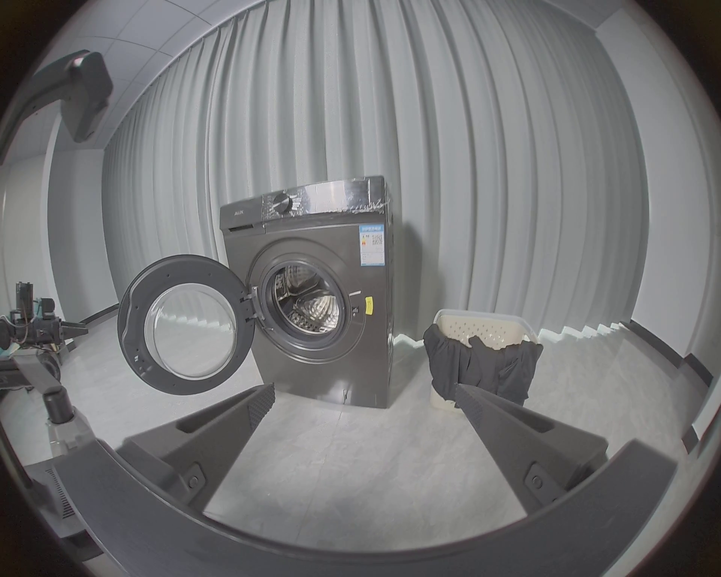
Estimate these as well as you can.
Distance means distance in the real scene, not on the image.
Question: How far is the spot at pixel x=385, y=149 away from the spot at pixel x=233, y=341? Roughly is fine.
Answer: approximately 110 centimetres

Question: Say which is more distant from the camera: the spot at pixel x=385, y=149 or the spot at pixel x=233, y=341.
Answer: the spot at pixel x=385, y=149

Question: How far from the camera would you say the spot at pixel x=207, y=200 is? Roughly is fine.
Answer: approximately 109 centimetres

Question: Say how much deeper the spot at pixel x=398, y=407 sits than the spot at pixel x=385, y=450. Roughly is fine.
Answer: approximately 19 centimetres

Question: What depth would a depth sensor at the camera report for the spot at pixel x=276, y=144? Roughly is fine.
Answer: approximately 93 centimetres

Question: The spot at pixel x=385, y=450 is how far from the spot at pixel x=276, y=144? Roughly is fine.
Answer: approximately 157 centimetres

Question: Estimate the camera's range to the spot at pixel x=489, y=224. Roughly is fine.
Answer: approximately 91 centimetres

